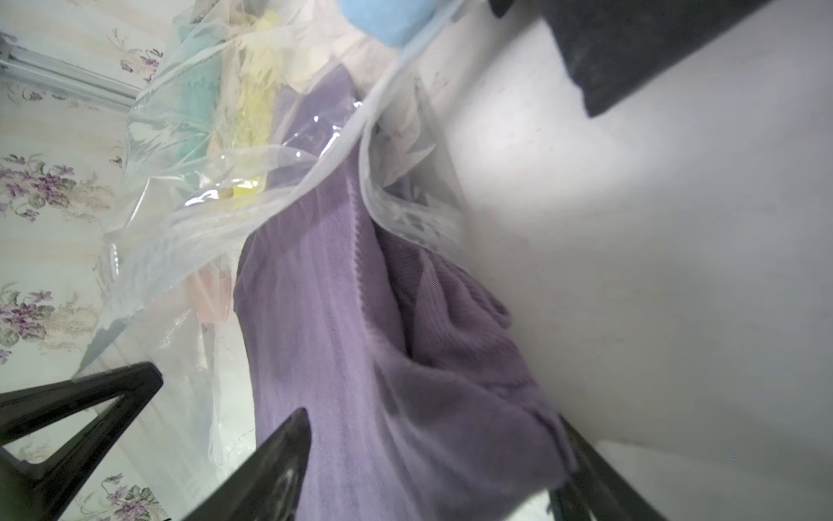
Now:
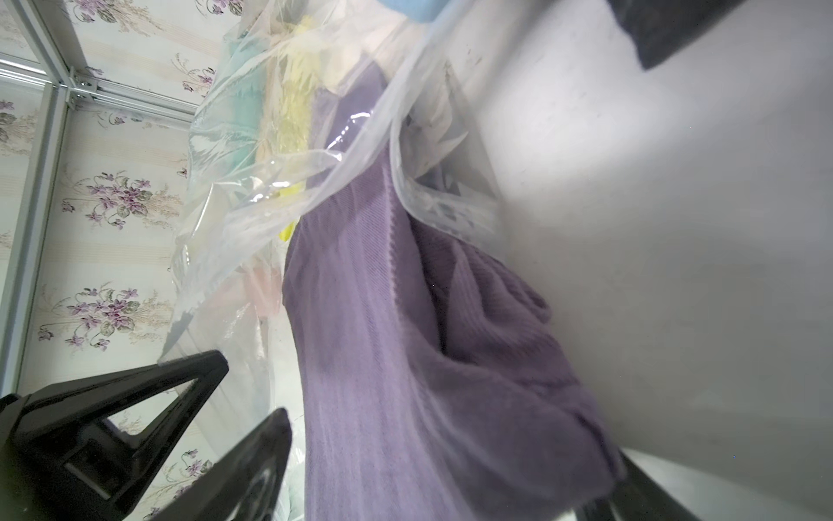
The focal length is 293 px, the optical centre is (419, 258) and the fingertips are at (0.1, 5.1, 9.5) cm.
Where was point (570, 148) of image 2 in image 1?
[527, 175]
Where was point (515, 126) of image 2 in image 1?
[477, 150]
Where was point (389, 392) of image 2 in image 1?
[352, 401]
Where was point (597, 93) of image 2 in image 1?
[551, 130]
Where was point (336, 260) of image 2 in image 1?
[296, 265]
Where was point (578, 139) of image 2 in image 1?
[534, 168]
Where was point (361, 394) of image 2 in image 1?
[320, 405]
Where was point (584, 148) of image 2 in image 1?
[539, 177]
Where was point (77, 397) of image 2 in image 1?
out of view
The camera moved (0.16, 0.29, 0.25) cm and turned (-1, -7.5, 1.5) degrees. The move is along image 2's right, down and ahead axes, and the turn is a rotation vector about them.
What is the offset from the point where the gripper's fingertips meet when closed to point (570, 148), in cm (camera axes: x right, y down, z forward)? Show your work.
Match in image 1: (527, 175)
Lens distortion: small, but non-square pixels can throw off triangulation
Estimated depth ≈ 8.8 cm
Right of the camera ≈ 4.6 cm
Down from the camera ≈ -3.1 cm
From the fingertips = (right, down, depth) - fingertips = (4.6, -3.1, 8.8) - (0.1, 5.1, 9.5) = (4.5, -8.2, -0.7) cm
Would the fingertips close on that exact spot? no
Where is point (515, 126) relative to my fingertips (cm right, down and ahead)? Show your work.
Match in image 1: (477, 150)
Lens distortion: small
Without the rotation = (477, 150) rotated by (1, 7.5, -1.5) degrees = (516, 138)
Parallax in y = 138 - 126 = 12 px
Pixels from centre = 138 - 258 = -120 px
Depth = (focal length * move down - pixels from centre * move ahead) / parallax = (293 * 0.29 - (-120) * 0.25) / 12 = (84.97 - (-30)) / 12 = 114.97 / 12 = 9.6 cm
Right of the camera ≈ 3.1 cm
Down from the camera ≈ -4.0 cm
From the fingertips = (right, down, depth) - fingertips = (3.1, -4.0, 9.6) - (0.1, 5.1, 9.5) = (3.0, -9.1, 0.1) cm
Would the fingertips close on that exact spot? no
